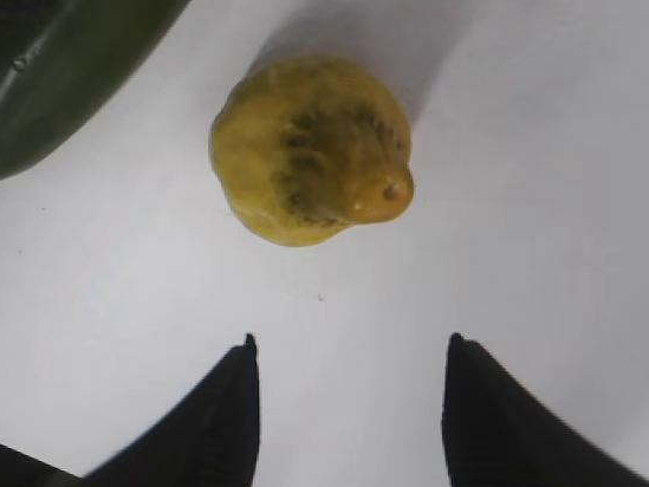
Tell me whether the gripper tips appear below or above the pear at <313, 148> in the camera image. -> The gripper tips appear below the pear at <313, 148> in the camera image.
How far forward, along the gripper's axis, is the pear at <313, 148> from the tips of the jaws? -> Projected onto the approach axis, the distance from the fingertips to the pear at <313, 148> comes to 9 centimeters.
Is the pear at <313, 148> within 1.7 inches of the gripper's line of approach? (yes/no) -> yes
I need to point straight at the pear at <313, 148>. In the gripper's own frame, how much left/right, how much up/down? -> The alignment correction needed for the pear at <313, 148> in the end effector's frame is 1 centimeter left and 3 centimeters up.
